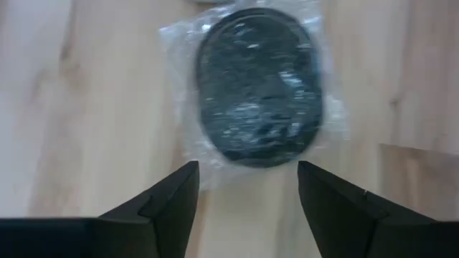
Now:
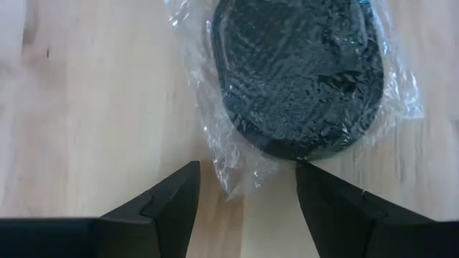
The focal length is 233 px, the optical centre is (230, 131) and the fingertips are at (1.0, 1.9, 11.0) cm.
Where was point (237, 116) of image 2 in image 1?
[209, 129]
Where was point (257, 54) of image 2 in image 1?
[227, 83]
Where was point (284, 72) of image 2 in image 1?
[246, 96]
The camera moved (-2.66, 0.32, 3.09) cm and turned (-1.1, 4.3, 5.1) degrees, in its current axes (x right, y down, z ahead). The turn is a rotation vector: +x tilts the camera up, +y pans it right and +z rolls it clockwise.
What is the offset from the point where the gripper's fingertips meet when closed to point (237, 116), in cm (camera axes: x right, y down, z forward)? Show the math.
In image 1: (209, 129)
Lens distortion: small
Without the rotation = (209, 129) rotated by (1.1, -4.3, -5.1) degrees = (191, 127)
Shift in x = 191 - 237 = -46 px
Pixels from centre = 191 - 230 = -39 px
Depth = (focal length · move right - pixels from centre · move ahead) / shift = (233 · (-2.66) - (-39) · 3.09) / (-46) = (-619.78 - (-120.51)) / (-46) = -499.27 / (-46) = 10.9 cm
Right of the camera = (x - centre x) · depth / focal length = (237 - 230) · 10.9 / 233 = 0.3 cm
Down from the camera = (y - centre y) · depth / focal length = (116 - 131) · 10.9 / 233 = -0.7 cm
From the fingertips = (right, down, depth) - fingertips = (0.3, -0.7, 10.9) - (1.0, 1.9, 11.0) = (-0.7, -2.6, -0.1) cm
Between the fingers? no
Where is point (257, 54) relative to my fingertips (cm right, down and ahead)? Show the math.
In image 1: (227, 83)
Lens distortion: small
Without the rotation = (227, 83) rotated by (1.1, -4.3, -5.1) degrees = (205, 79)
Shift in x = 205 - 257 = -52 px
Pixels from centre = 205 - 230 = -25 px
Depth = (focal length · move right - pixels from centre · move ahead) / shift = (233 · (-2.66) - (-25) · 3.09) / (-52) = (-619.78 - (-77.25)) / (-52) = -542.53 / (-52) = 10.4 cm
Right of the camera = (x - centre x) · depth / focal length = (257 - 230) · 10.4 / 233 = 1.2 cm
Down from the camera = (y - centre y) · depth / focal length = (54 - 131) · 10.4 / 233 = -3.4 cm
From the fingertips = (right, down, depth) - fingertips = (1.2, -3.4, 10.4) - (1.0, 1.9, 11.0) = (0.2, -5.3, -0.6) cm
Between the fingers? no
